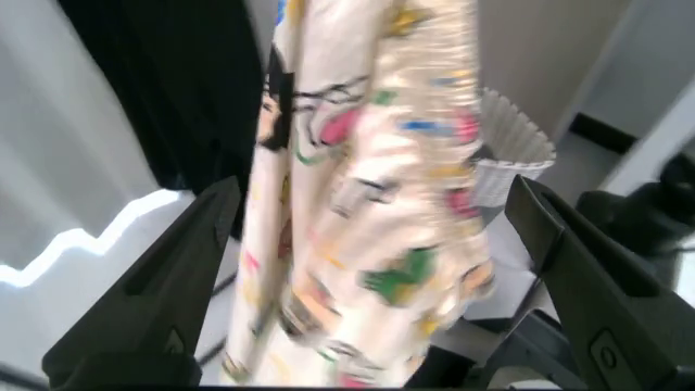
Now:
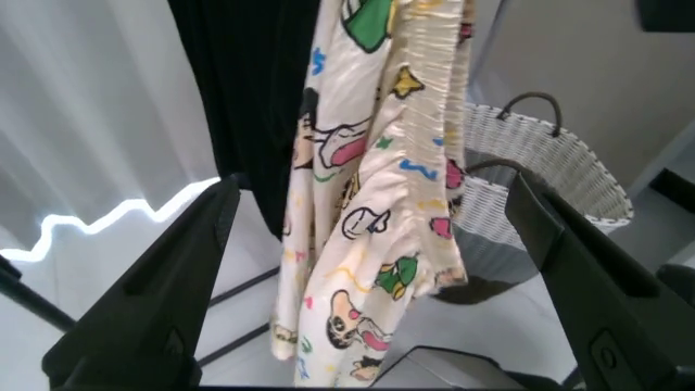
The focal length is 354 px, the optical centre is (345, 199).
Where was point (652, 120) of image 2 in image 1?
[560, 69]
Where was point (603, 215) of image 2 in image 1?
[531, 160]
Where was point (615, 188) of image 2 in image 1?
[537, 135]
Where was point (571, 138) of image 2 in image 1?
[493, 95]
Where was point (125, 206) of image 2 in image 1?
[58, 244]
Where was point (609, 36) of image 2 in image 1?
out of view
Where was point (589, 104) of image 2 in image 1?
[506, 63]
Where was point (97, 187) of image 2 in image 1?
[19, 226]
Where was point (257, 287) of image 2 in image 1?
[221, 295]
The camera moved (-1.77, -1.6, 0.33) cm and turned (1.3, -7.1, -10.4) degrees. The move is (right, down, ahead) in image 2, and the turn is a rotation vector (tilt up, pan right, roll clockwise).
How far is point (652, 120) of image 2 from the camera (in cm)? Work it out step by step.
Match in image 1: (560, 69)
Lens distortion: small
With the camera's turn undone = (560, 69) rotated by (-1.3, 7.1, 10.4) degrees = (645, 115)
Disparity in x = 645 - 652 = -7 px, too small to triangulate
Depth by eye ~ 111.5 cm
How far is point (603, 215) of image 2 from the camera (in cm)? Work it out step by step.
Match in image 1: (531, 160)
Lens distortion: small
With the camera's turn undone = (531, 160) rotated by (-1.3, 7.1, 10.4) degrees = (594, 206)
Disparity in x = 594 - 603 = -9 px, too small to triangulate
Depth by eye ~ 73.5 cm
